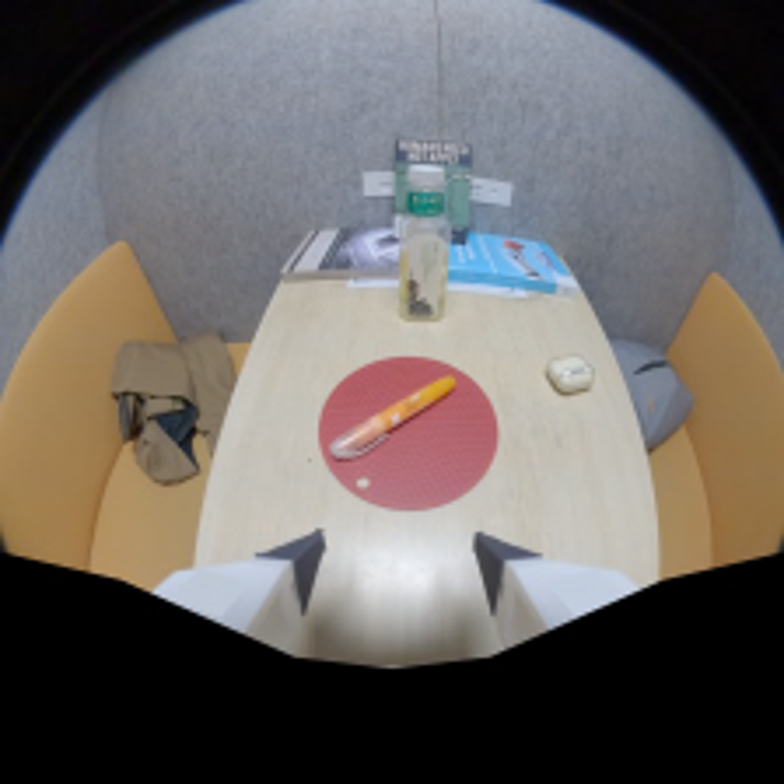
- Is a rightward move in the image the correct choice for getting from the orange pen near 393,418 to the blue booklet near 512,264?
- yes
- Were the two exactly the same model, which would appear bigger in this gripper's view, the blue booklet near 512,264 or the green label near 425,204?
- the green label
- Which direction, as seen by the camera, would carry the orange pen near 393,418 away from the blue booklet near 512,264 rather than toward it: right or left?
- left
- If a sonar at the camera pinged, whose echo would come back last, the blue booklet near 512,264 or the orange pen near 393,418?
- the blue booklet
